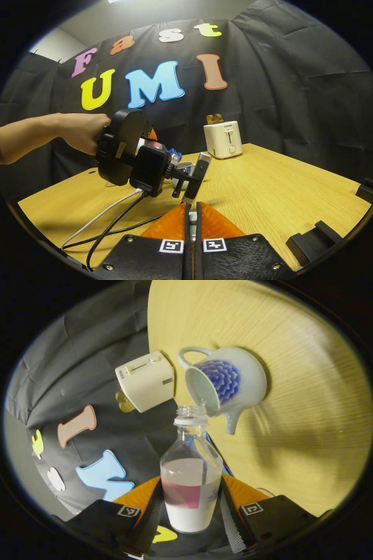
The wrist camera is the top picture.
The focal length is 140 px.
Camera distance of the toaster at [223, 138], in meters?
Roughly 0.511 m.
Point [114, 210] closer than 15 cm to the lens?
nope
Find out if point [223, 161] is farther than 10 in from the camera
yep
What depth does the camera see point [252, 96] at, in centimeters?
70.3 cm, roughly.
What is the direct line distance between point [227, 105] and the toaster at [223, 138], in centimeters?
Approximately 33.6 cm.
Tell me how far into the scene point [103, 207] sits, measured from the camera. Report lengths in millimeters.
Approximately 251 mm.
